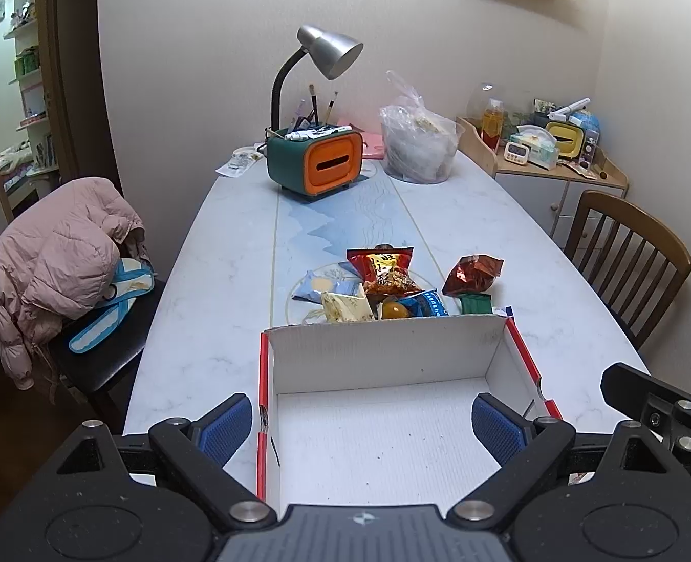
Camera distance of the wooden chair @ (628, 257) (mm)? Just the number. 1018
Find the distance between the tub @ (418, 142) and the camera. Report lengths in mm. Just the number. 917
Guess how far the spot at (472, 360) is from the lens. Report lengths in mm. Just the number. 453
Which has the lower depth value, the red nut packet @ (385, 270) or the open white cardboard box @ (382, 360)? open white cardboard box
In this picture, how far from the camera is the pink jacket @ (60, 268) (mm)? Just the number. 824
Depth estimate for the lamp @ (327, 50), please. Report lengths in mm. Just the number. 873
